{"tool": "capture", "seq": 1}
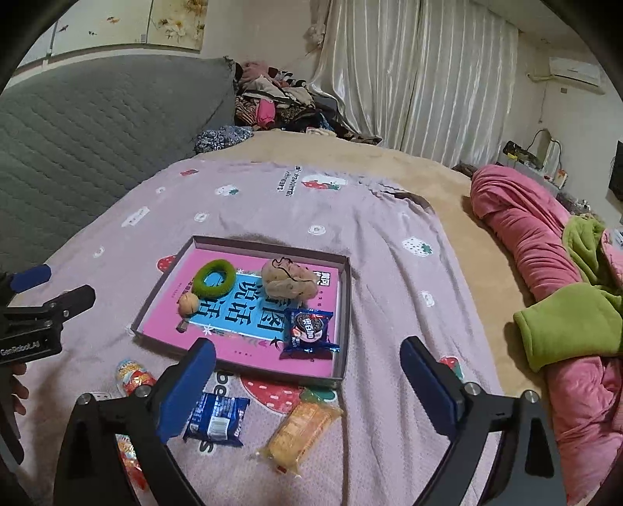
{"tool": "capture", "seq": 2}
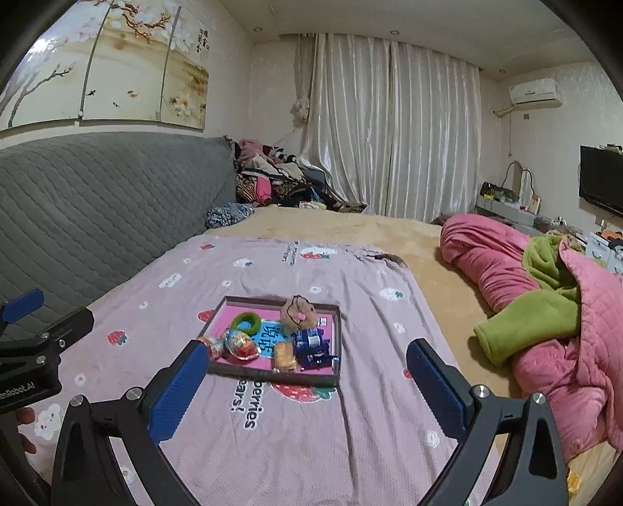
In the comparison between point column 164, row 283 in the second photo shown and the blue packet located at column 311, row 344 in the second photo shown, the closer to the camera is the blue packet located at column 311, row 344 in the second photo shown.
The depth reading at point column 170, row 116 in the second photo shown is 1093 mm.
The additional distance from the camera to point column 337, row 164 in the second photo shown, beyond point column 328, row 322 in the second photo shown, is 1902 mm.
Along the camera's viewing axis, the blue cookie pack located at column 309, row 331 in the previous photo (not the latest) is 303 mm out.
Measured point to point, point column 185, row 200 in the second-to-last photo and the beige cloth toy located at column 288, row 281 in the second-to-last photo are 437 mm apart.
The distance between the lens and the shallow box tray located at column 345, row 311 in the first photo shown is 352 mm.
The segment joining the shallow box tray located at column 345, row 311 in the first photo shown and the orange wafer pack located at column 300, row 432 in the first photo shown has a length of 191 mm.
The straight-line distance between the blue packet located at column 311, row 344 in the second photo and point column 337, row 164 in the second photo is 2459 mm.
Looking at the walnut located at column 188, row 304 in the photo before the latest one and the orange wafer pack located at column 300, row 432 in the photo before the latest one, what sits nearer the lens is the orange wafer pack.
